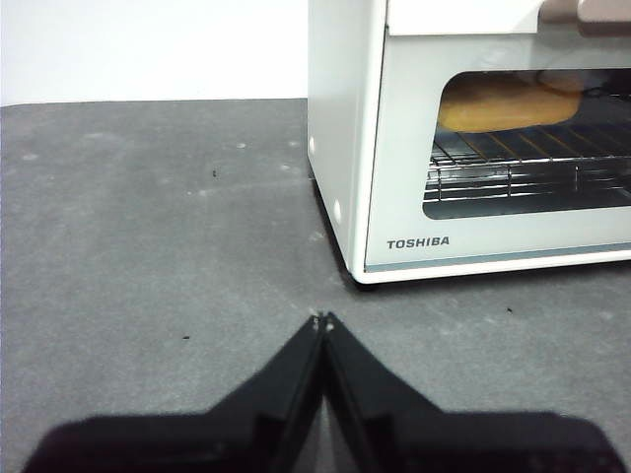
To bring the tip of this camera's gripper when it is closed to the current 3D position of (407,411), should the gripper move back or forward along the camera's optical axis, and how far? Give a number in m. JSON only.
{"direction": "back", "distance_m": 0.046}

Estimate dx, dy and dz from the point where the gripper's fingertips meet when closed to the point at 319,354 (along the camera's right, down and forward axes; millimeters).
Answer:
(-2, -2, -17)

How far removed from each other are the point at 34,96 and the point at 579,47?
714 mm

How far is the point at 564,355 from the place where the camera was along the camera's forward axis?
10.76 inches

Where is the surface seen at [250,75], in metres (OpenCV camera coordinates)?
(-0.110, -0.249, 0.690)

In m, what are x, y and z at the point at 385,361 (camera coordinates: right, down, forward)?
(0.037, 0.074, 0.266)

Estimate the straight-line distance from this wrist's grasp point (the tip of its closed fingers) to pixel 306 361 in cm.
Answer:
2.6

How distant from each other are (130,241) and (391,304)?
214 mm

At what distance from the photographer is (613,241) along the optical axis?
1.000 ft

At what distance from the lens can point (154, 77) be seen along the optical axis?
26.41 inches

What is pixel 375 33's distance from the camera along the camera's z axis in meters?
0.205

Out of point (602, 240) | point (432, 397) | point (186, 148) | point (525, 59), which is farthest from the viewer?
point (186, 148)

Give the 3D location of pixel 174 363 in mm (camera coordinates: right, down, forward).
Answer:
(-86, 73, 261)

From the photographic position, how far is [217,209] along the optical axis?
41.2 cm

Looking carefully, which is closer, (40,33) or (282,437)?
(282,437)

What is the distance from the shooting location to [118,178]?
1.504 feet

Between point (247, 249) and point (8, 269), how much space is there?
0.569ft

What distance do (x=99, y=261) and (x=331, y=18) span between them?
0.241m

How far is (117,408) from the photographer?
0.236m

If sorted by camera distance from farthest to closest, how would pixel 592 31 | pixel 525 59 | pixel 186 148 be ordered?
pixel 186 148, pixel 525 59, pixel 592 31

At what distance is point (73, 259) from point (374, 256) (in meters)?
0.230

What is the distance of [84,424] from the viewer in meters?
0.056

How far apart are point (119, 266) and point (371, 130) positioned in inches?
8.64

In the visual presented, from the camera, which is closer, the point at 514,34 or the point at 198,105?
the point at 514,34

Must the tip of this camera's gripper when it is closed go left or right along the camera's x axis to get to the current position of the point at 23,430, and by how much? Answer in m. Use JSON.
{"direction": "left", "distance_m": 0.151}

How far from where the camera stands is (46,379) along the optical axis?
24.9cm

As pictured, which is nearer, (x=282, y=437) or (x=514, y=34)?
(x=282, y=437)
